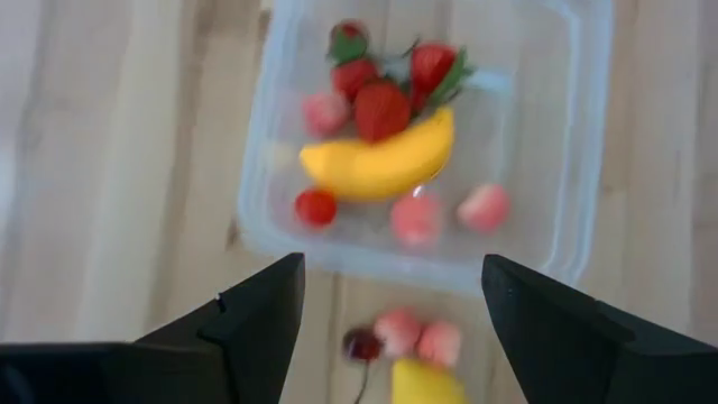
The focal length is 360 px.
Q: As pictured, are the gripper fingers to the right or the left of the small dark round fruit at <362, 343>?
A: right
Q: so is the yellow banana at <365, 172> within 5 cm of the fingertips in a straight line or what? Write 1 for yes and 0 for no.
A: 0
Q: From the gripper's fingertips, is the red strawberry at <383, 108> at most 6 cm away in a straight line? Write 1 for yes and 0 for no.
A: 0
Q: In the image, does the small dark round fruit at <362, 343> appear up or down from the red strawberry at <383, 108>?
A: down
